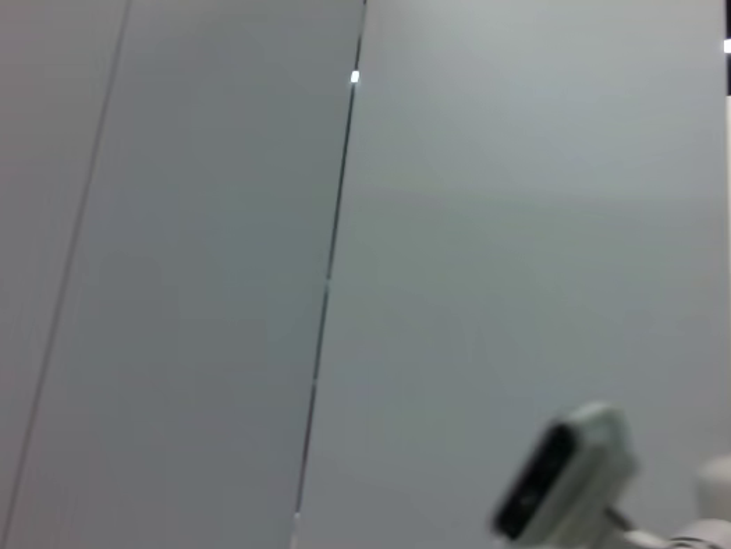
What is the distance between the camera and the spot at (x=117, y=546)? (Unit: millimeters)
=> 585
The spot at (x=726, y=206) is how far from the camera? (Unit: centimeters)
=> 82.7
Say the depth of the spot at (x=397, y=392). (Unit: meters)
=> 0.858
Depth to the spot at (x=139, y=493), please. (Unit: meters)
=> 0.607
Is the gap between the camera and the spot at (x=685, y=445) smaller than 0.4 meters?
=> no
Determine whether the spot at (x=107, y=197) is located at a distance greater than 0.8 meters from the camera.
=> no
